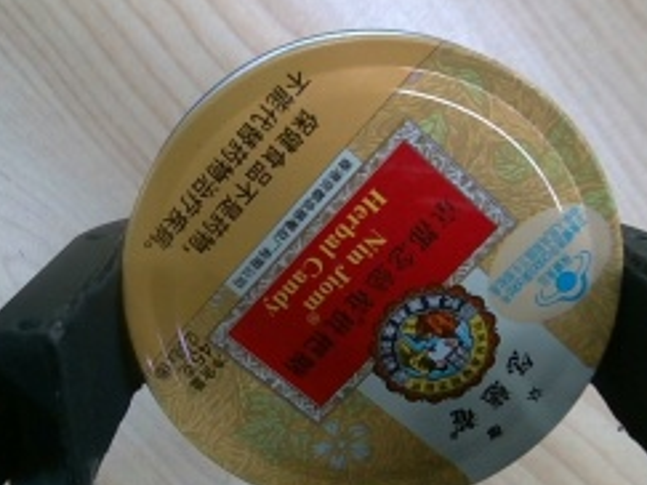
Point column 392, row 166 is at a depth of 0.075 m.
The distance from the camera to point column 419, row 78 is 0.073 m.
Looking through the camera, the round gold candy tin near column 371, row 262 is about 0.077 m away.
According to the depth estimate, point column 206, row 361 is 0.080 m from the camera.
